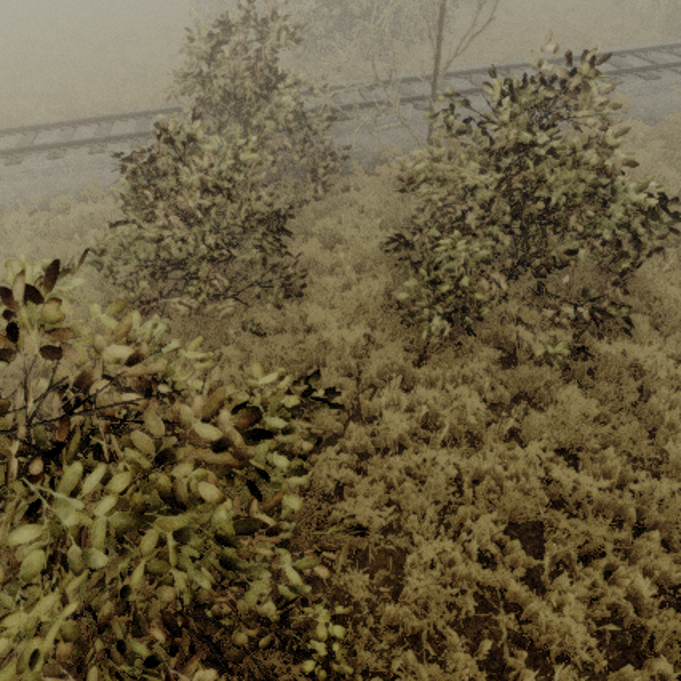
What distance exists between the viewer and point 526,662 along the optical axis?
186 inches

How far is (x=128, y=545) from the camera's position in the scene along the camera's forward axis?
106 inches

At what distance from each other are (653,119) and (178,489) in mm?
14730

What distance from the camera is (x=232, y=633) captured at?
4.36 m

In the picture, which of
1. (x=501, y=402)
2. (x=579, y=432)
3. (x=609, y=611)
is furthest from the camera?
(x=501, y=402)

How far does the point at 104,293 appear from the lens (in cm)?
857

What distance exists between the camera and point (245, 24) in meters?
8.81

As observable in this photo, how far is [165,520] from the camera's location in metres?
2.48

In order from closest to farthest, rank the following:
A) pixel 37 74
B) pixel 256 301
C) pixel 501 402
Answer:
pixel 501 402 < pixel 256 301 < pixel 37 74

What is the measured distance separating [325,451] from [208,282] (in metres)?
2.61

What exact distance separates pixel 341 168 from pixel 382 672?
9.40 metres

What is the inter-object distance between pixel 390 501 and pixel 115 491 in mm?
4036

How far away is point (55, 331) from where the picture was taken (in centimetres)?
256

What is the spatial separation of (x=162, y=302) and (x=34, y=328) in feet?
20.1

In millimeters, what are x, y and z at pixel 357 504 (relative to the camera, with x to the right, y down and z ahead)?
(161, 1759, 5492)

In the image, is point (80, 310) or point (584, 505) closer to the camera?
point (584, 505)

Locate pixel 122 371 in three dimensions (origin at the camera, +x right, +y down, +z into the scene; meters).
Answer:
(-1.15, 0.17, 2.60)

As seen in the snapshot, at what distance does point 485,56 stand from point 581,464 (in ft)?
52.8

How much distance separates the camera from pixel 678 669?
4575 millimetres

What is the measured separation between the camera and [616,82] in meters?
13.9

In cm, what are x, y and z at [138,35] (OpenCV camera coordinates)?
(-866, -1295, 2128)

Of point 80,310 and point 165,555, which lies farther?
point 80,310
